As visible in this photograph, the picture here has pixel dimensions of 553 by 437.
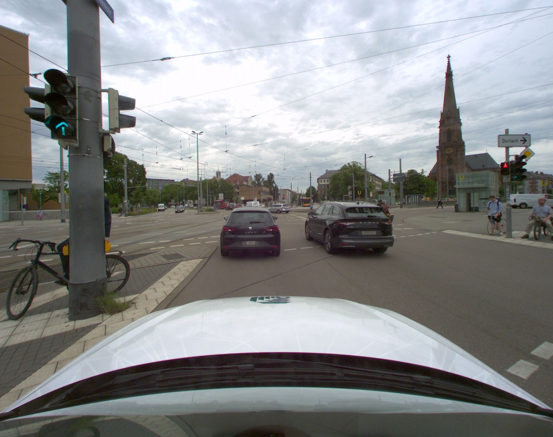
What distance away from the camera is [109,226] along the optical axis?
19.3 m

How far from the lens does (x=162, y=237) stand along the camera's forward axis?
12.0 meters

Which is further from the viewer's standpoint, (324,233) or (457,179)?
(457,179)

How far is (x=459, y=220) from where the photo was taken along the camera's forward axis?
18426mm

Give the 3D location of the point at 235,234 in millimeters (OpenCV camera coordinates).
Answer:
(-1108, 424, 6538)

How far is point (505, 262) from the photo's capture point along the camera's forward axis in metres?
6.63

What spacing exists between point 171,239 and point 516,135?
50.4ft

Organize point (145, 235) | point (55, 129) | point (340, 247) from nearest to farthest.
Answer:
point (55, 129) → point (340, 247) → point (145, 235)

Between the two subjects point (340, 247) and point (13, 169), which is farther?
point (13, 169)

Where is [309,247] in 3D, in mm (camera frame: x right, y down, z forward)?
(1137, 987, 8812)

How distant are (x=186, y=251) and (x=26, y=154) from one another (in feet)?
216

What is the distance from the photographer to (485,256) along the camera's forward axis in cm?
745

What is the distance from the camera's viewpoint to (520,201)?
34.4 metres

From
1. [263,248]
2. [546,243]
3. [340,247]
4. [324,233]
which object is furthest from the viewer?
[546,243]

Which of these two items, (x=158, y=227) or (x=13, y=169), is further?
(x=13, y=169)

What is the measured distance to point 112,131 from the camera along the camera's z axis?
334cm

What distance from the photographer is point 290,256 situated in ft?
22.7

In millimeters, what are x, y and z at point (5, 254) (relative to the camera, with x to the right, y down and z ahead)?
(-9544, 1240, 8323)

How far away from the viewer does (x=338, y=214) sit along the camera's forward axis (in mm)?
7367

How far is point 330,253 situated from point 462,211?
27.9m

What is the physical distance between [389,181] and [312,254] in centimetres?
4208

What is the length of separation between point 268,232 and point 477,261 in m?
5.54

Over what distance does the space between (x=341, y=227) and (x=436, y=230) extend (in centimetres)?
1001
